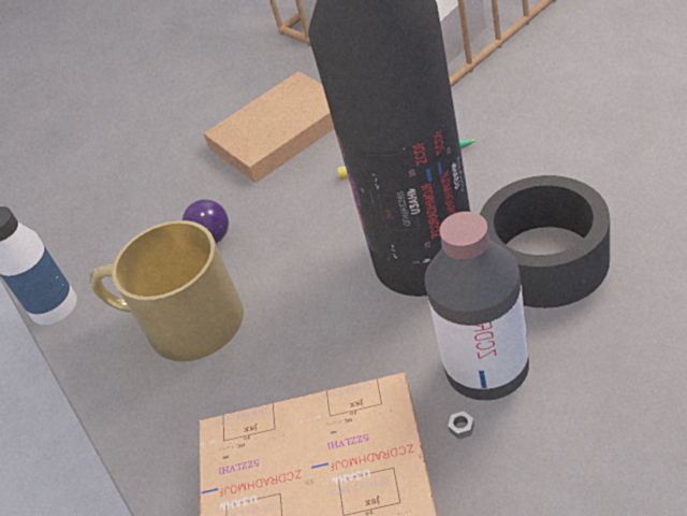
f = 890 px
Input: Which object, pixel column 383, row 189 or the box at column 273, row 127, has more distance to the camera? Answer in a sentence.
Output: Depth comparison of pixel column 383, row 189 and the box at column 273, row 127: the farther is the box at column 273, row 127.
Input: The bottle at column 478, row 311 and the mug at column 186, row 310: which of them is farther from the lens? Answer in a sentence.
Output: Out of the bottle at column 478, row 311 and the mug at column 186, row 310, the one further from the camera is the mug.
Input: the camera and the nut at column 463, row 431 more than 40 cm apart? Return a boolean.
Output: true
